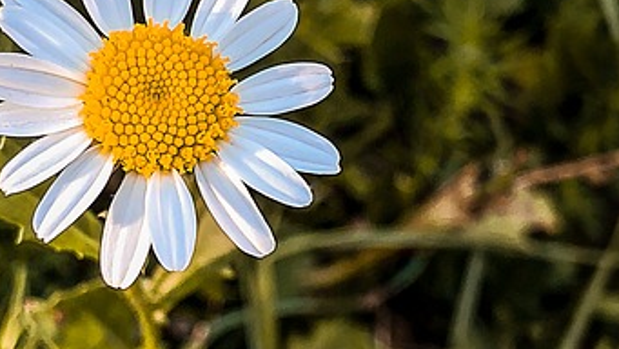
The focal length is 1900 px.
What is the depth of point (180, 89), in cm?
19.5
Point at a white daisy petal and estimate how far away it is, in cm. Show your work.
Pixel: (126, 233)
Endpoints: (118, 286), (133, 175)
Size in pixels = sqrt((133 - 118)**2 + (286 - 175)**2) = 112 px
Actual size ~ 1.1 cm
Depth = focal length * actual size / size in pixels = 1900 * 1.1 / 112 = 18.7 cm
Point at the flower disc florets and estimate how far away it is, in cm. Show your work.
Pixel: (158, 99)
Endpoints: (88, 77), (233, 122)
Size in pixels = sqrt((233 - 88)**2 + (122 - 77)**2) = 152 px
Actual size ~ 1.6 cm
Depth = focal length * actual size / size in pixels = 1900 * 1.6 / 152 = 20.0 cm
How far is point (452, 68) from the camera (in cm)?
26.0
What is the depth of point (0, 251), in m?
0.237
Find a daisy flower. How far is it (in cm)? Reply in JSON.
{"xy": [155, 102], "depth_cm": 19.5}
